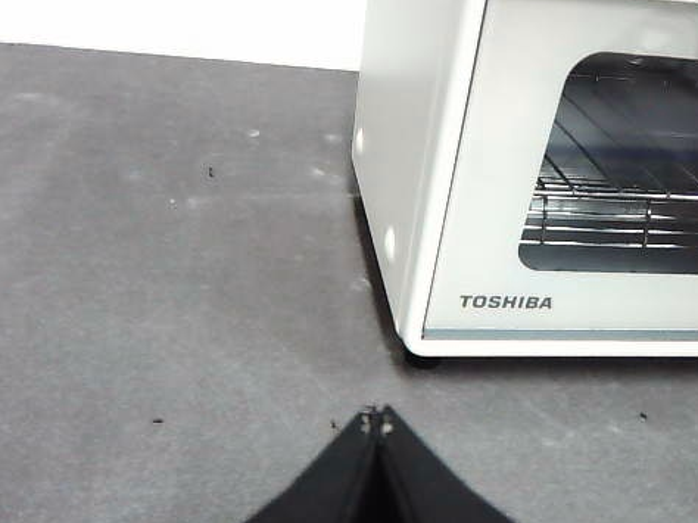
shallower of the spot at pixel column 36, row 277 and the spot at pixel column 597, row 314 - the spot at pixel column 597, row 314
distance between the spot at pixel column 246, row 205 and the spot at pixel column 36, row 277 - 13.5 cm
the spot at pixel column 339, row 348 distance from viewpoint - 32.1 cm
camera-to-spot at pixel column 274, row 432 distance - 27.1 cm
point-to-point distance the spot at pixel column 597, row 314–the spot at pixel column 273, row 342 - 14.8 cm
the spot at pixel column 273, row 342 camera distance - 31.9 cm
measured depth of the spot at pixel column 355, row 69 - 71.1 cm
